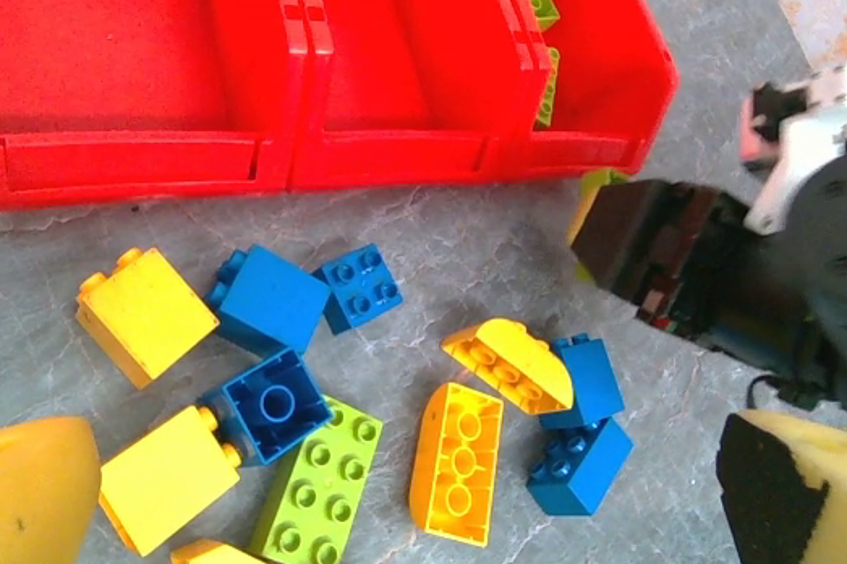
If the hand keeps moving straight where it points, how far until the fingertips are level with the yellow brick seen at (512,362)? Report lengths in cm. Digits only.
17.4
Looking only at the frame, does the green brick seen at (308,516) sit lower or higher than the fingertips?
Lower.
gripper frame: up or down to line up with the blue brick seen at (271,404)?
down
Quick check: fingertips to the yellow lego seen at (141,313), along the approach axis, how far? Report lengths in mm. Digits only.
120
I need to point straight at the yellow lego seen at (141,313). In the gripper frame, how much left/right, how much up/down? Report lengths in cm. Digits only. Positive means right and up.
[-9.5, -6.2]
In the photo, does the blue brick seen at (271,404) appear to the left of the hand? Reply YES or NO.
YES.
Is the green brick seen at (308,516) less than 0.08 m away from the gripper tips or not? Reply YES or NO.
NO.
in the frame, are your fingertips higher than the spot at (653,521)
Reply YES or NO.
YES.
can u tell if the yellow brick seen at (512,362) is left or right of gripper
right
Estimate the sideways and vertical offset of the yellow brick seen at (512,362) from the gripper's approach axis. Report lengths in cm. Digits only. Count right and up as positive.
[5.2, -12.6]
